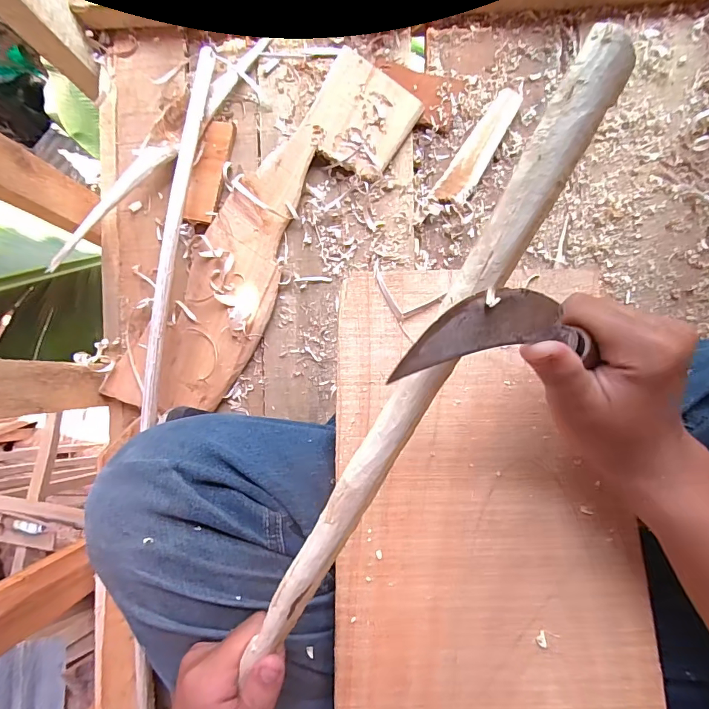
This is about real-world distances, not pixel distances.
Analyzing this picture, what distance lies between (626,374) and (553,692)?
204 mm

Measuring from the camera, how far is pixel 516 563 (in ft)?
0.890

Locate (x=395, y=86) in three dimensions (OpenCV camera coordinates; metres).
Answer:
(0.046, -0.295, 0.463)

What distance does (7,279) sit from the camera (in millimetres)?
647

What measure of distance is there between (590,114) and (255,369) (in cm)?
41.5

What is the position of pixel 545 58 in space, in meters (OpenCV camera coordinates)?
(0.217, -0.335, 0.476)

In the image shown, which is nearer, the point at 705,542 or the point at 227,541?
the point at 705,542

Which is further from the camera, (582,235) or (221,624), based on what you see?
(582,235)

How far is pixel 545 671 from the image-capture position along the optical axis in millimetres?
258

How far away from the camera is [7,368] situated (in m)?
0.371

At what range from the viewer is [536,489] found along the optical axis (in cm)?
28.2

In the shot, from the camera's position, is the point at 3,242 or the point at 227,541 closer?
the point at 227,541

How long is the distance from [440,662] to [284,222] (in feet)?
1.383

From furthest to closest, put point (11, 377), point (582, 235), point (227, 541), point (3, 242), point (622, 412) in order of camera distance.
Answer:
point (3, 242) > point (582, 235) > point (11, 377) > point (227, 541) > point (622, 412)

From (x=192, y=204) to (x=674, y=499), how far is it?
49.9 centimetres

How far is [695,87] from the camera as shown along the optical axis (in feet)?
1.500

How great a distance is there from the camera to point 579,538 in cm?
27.8

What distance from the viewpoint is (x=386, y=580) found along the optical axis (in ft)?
0.880

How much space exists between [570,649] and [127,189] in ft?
1.856

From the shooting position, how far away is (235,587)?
0.261 m

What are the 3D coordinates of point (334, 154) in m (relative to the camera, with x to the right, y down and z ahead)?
(-0.022, -0.221, 0.465)

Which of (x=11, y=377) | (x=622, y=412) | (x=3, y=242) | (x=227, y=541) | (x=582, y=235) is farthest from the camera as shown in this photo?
(x=3, y=242)

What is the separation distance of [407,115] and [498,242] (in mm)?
387
